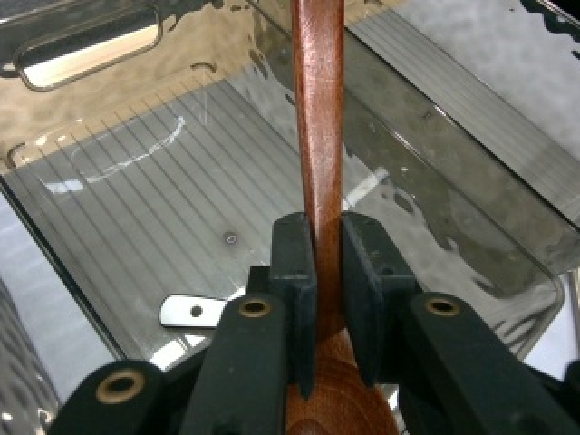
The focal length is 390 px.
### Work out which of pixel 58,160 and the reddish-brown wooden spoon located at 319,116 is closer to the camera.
reddish-brown wooden spoon located at 319,116

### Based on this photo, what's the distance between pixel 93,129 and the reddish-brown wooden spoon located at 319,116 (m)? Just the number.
0.209

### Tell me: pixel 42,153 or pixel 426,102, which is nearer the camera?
pixel 426,102

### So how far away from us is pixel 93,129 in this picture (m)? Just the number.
0.251

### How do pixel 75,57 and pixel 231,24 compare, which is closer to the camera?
pixel 75,57

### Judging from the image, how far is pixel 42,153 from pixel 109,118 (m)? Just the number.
0.045

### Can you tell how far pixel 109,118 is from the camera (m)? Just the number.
0.257

